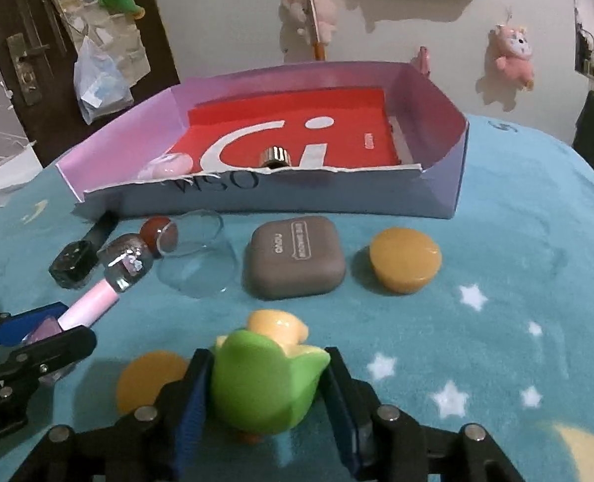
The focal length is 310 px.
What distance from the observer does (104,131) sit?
260mm

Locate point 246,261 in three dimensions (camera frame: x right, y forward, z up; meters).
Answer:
(-0.030, 0.178, -0.012)

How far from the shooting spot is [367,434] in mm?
65

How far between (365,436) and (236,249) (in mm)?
141

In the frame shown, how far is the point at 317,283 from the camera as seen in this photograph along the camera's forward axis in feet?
0.479

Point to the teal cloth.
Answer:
(537, 283)

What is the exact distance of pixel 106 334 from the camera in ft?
0.481

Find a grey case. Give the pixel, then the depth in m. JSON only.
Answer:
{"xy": [294, 258], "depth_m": 0.150}

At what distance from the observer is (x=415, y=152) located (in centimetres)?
25.8

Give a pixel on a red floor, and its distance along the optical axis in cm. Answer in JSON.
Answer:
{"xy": [347, 121], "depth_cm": 32.0}

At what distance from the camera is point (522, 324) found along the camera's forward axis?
0.396ft

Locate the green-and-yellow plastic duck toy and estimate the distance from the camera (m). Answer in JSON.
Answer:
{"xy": [267, 384], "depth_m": 0.089}

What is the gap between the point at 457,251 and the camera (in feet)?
0.537

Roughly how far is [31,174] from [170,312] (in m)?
0.803

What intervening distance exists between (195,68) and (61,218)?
122.4 centimetres

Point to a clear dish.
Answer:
(198, 253)

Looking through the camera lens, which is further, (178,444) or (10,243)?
(10,243)

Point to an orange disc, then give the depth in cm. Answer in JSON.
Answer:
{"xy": [406, 253], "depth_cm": 14.6}

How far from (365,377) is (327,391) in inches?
1.22

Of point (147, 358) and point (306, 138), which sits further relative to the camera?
point (306, 138)

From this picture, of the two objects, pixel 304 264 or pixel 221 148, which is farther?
pixel 221 148

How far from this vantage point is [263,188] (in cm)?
18.9

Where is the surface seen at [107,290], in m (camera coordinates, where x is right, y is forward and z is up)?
(-0.115, 0.158, -0.028)
